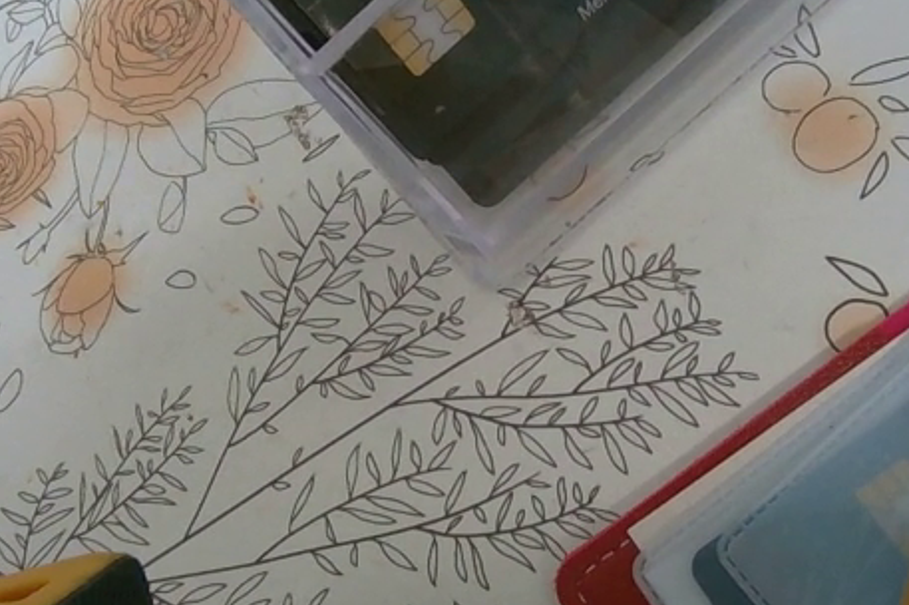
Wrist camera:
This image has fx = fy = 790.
A card covers exactly one half of the image, left or right. Which half must it be if the credit cards seen at (818,588) is hidden? Return JSON. -> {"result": "right"}
Suppose the lens faces north horizontally: is the credit cards seen at (818,588) more to the west or east of the image centre? Return JSON. -> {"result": "east"}
